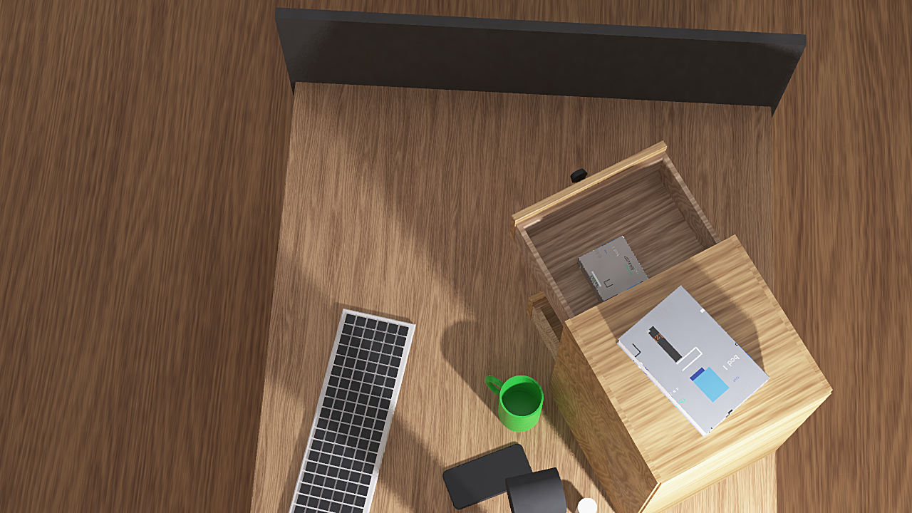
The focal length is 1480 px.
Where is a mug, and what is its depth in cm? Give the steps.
Pixel: (518, 401)
Edge pixels: (514, 377), (514, 430)
Size in the image = 430 - 377 = 53 px
True size: about 8.9 cm
Distance from the camera = focal length * true size / size in the image = 1480 * 8.9 / 53 = 248.5 cm
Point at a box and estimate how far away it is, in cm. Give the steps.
Pixel: (611, 269)
Edge pixels: (587, 281), (634, 257)
Size in the image = sqrt((634 - 587)^2 + (281 - 257)^2) = 53 px
True size: about 8.2 cm
Distance from the camera = focal length * true size / size in the image = 1480 * 8.2 / 53 = 229.0 cm
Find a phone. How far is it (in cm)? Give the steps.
Pixel: (484, 476)
Edge pixels: (448, 491), (528, 461)
Size in the image = sqrt((528 - 448)^2 + (491 - 461)^2) = 85 px
True size: about 14.4 cm
Distance from the camera = focal length * true size / size in the image = 1480 * 14.4 / 85 = 250.7 cm
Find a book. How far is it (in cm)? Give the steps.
Pixel: (692, 360)
Edge pixels: (649, 313), (737, 407)
Size in the image = sqrt((737 - 649)^2 + (407 - 313)^2) = 129 px
True size: about 18.3 cm
Distance from the camera = focal length * true size / size in the image = 1480 * 18.3 / 129 = 210.0 cm
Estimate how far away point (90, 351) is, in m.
3.22
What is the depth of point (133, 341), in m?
3.23
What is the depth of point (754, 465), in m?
2.49
